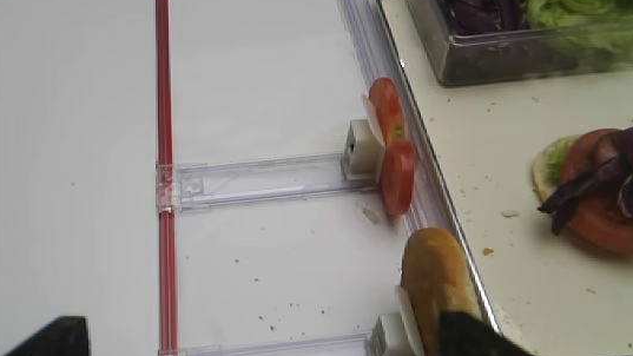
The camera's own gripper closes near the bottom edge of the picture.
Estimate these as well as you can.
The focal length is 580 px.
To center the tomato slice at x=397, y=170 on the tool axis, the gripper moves 8.5 centimetres right and 2.9 centimetres down.
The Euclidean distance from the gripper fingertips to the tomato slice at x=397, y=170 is 24.9 centimetres.
